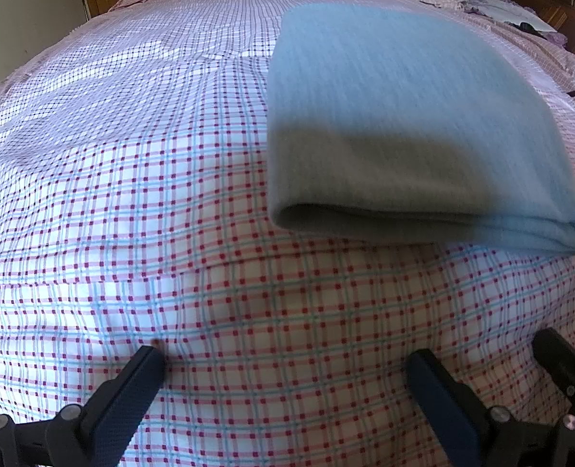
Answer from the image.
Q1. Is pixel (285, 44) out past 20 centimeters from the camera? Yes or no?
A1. No

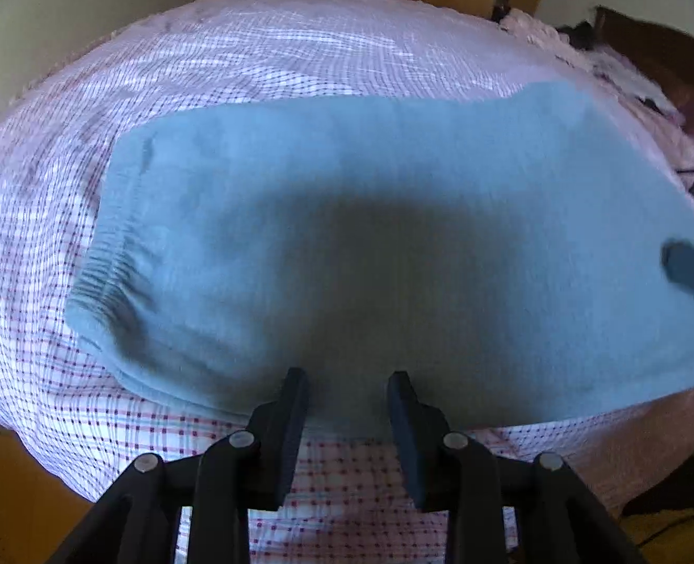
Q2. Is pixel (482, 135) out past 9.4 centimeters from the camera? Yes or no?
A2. Yes

